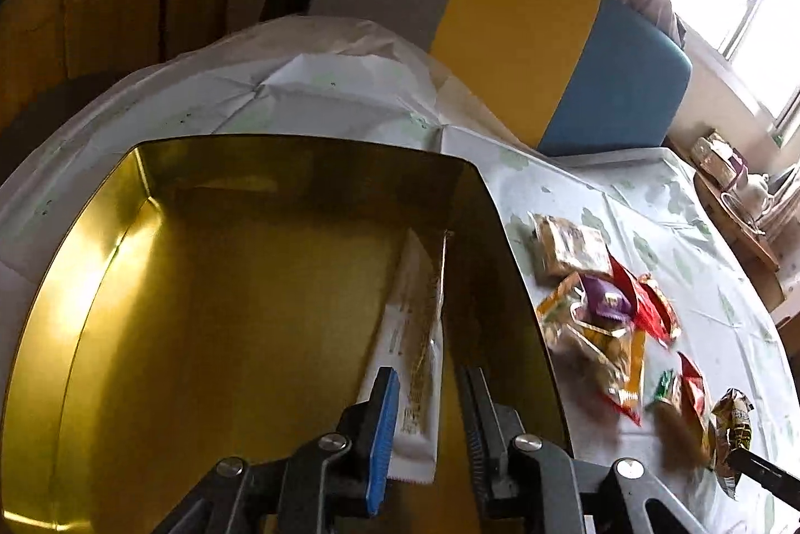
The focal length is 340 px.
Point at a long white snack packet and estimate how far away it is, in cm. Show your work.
Position in the image: (412, 342)
Opposite edges: (371, 354), (442, 359)
Apparent size = sqrt((442 - 371)^2 + (359 - 354)^2) = 71 px
Physical size: about 3.8 cm
Depth = focal length * physical size / apparent size = 340 * 3.8 / 71 = 18.2 cm
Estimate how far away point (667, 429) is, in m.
0.23
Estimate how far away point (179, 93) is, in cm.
29.2
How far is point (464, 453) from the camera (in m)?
0.17
